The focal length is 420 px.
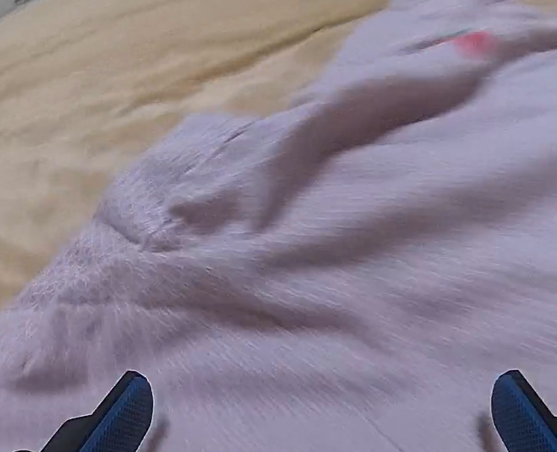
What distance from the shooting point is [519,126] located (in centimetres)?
17.6

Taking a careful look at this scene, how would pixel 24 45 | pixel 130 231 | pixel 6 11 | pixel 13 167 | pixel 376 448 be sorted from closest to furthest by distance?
pixel 376 448, pixel 130 231, pixel 13 167, pixel 24 45, pixel 6 11

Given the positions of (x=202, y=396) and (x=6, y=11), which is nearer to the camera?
(x=202, y=396)

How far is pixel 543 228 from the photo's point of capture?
0.473 ft

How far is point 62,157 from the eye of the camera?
23.1 centimetres

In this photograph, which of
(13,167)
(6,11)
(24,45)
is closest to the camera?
(13,167)

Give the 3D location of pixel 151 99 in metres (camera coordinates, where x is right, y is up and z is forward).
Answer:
(-0.089, 0.089, 0.274)

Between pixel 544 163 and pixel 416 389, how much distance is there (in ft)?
0.396

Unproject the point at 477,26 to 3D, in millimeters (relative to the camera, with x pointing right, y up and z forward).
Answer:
(145, 155, 265)

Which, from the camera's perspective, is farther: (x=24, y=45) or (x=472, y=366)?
(x=24, y=45)

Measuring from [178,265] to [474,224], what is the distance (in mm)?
111

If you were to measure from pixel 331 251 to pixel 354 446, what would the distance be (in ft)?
0.216

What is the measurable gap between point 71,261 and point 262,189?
0.081 metres

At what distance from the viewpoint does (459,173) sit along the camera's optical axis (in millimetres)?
156

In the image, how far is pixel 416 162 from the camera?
15.9 cm

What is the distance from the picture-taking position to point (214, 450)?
10.8cm

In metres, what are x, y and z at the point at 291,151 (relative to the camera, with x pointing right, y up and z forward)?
(0.005, 0.028, 0.156)

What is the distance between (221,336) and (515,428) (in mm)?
95

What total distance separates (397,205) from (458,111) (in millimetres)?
85

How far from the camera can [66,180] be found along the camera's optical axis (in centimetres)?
21.3

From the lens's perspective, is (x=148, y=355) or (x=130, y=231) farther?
(x=130, y=231)

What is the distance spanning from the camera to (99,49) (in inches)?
14.97

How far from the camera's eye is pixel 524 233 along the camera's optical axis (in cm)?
14.4
